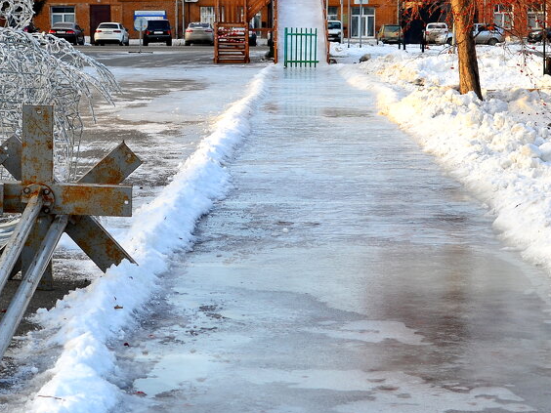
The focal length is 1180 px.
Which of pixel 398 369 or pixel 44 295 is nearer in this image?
pixel 398 369

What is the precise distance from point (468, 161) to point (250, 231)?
3.94 meters

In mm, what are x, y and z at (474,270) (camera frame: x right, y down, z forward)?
(1321, 429, 7847)

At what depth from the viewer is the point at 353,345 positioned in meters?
6.12

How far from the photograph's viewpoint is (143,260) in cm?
760

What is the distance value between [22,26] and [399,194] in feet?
12.3

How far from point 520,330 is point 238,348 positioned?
156 centimetres

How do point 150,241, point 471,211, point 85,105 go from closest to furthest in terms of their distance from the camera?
point 150,241 < point 471,211 < point 85,105

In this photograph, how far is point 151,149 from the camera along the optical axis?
14.8 meters

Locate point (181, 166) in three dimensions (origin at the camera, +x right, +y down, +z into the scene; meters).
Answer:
(-1.00, -0.42, 12.50)

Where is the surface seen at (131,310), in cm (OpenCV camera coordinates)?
(-81, 58, 658)

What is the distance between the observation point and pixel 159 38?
6921cm

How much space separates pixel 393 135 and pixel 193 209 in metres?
7.11

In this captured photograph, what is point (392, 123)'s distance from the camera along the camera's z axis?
18301 mm

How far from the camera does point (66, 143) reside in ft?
32.4

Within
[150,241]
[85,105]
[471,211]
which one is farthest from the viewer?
[85,105]

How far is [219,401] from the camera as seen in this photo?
5.20 metres

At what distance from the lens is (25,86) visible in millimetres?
9313

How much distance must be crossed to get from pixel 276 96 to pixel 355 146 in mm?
9914

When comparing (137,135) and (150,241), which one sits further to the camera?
(137,135)

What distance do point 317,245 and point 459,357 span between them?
9.50 ft

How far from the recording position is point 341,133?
660 inches

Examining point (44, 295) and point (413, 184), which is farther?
point (413, 184)
